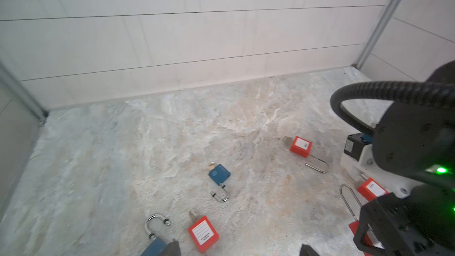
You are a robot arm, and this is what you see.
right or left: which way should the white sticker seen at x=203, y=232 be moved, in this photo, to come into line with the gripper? Right
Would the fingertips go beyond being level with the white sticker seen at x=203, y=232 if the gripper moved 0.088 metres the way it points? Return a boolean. False
